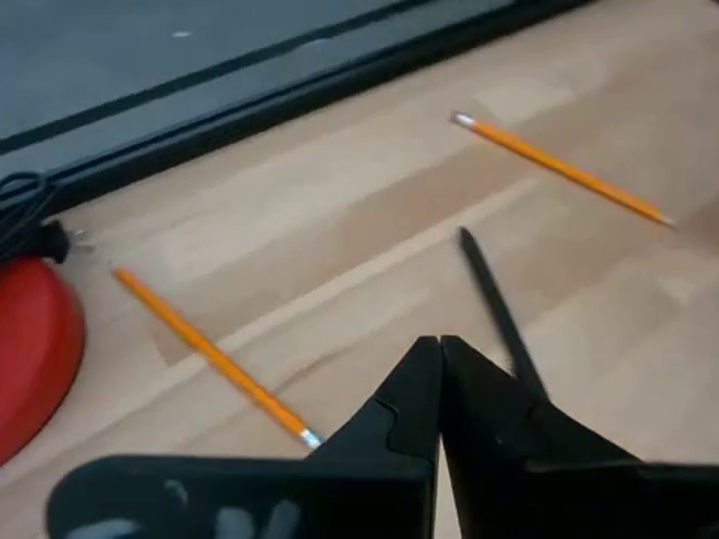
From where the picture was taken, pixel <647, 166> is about 39 centimeters away.
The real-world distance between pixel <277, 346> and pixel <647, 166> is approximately 33 centimeters.
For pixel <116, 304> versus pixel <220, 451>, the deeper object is pixel <116, 304>.
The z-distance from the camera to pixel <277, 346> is 29 centimeters.
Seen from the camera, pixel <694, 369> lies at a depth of 29 centimeters.
